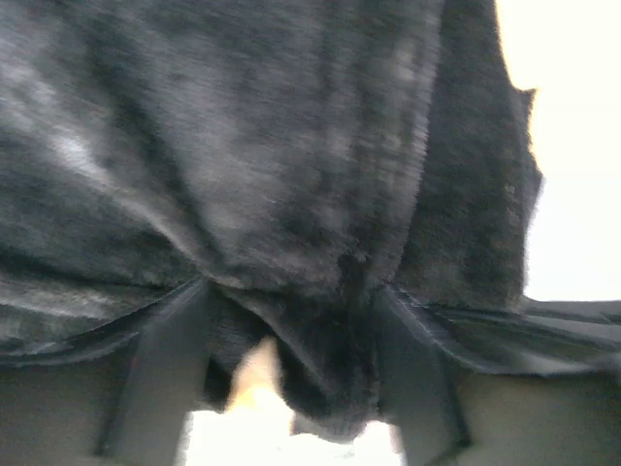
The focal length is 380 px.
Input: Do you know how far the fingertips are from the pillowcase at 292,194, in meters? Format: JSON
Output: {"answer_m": 0.041}
